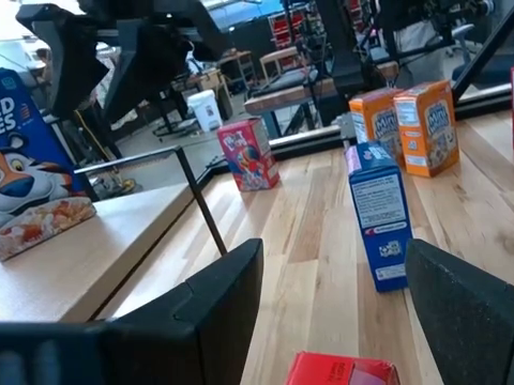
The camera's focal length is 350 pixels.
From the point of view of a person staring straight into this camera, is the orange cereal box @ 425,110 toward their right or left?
Left.
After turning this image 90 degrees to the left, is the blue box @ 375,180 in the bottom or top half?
Top.
